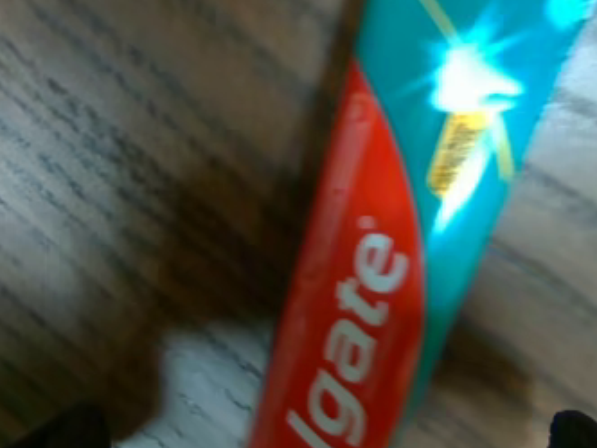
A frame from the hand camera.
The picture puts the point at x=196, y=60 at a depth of 3 inches.
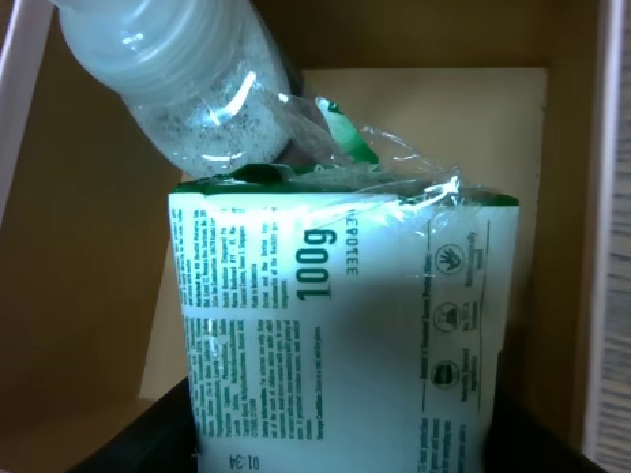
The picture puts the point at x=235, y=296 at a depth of 3 inches.
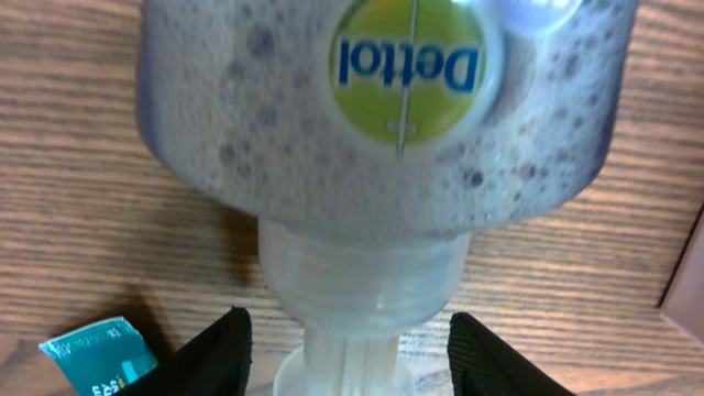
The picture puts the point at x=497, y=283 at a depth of 4 inches.
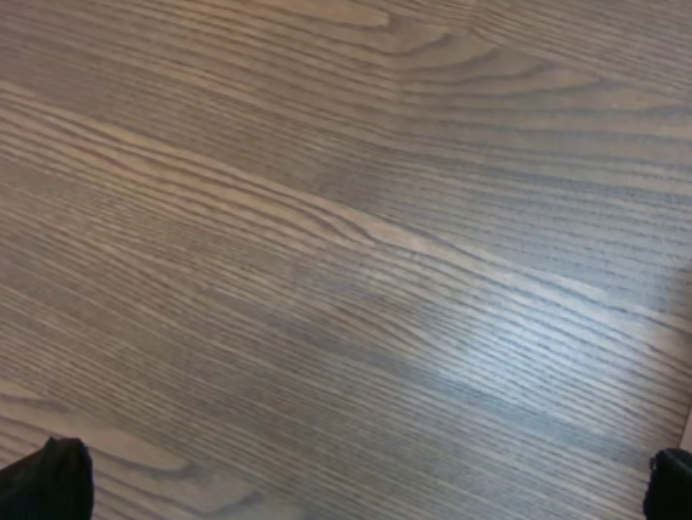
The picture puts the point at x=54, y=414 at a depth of 13 inches.
